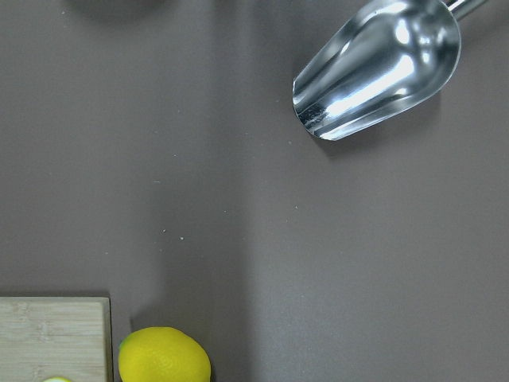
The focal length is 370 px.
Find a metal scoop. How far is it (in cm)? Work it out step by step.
Pixel: (393, 56)
Edges: (350, 19), (428, 96)
Span in the image = √((428 − 350)² + (96 − 19)²) = 110 px
Actual span ≈ 9.6 cm
Depth = focal length × actual span ÷ span in the image = 370 × 9.6 ÷ 110 = 32.3 cm
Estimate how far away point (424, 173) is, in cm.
34.9
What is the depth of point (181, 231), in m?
0.370
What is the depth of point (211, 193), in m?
0.367
